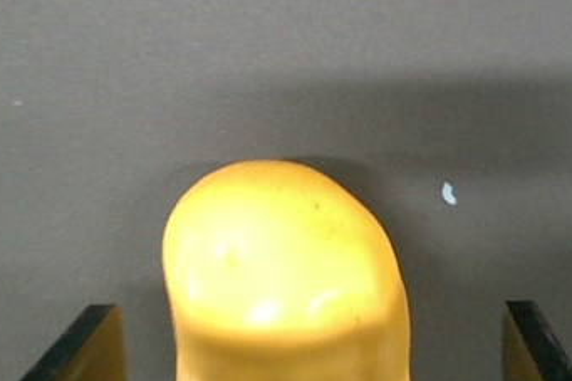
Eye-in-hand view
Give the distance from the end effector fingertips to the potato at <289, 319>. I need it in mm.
23 millimetres
